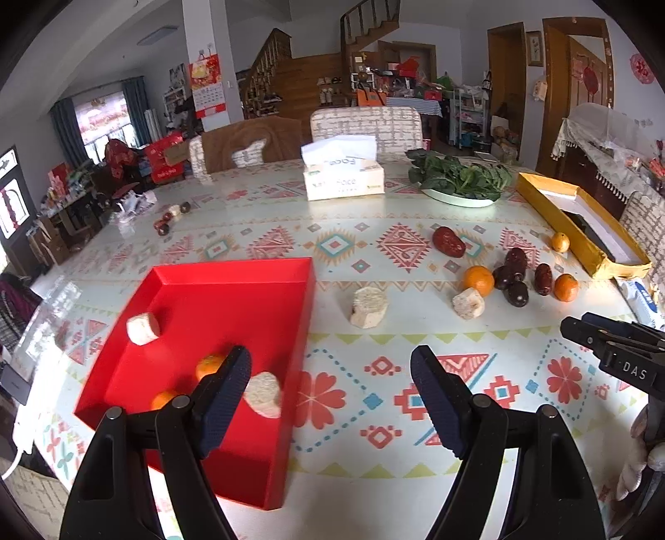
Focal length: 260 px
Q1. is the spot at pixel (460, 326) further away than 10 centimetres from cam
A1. yes

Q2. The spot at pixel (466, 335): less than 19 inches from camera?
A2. yes

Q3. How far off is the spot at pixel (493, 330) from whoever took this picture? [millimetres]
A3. 215 millimetres

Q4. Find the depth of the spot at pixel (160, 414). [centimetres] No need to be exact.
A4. 6 centimetres

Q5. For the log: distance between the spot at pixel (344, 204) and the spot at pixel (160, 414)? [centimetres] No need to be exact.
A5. 41 centimetres

